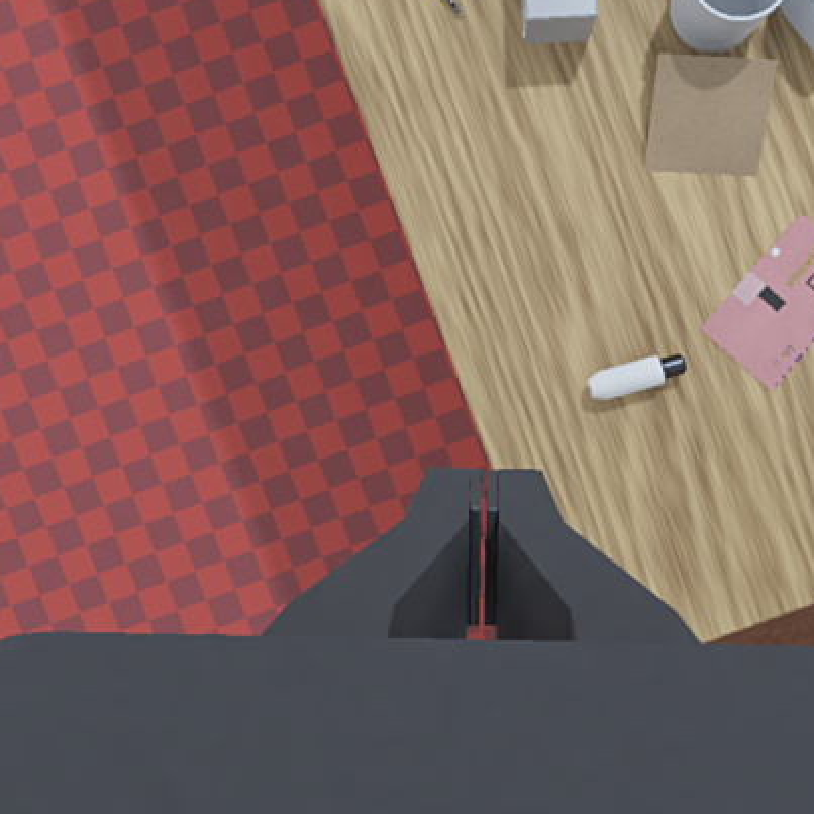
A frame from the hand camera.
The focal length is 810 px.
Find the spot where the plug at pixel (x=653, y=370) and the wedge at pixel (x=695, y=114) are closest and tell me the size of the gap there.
0.102 m
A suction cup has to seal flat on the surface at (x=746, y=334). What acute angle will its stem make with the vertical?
0°
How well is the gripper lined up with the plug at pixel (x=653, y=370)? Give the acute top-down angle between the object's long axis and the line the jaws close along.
17°
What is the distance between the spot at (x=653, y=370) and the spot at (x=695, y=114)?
0.142 m
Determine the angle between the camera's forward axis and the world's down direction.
6°
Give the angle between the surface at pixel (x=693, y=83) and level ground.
22°
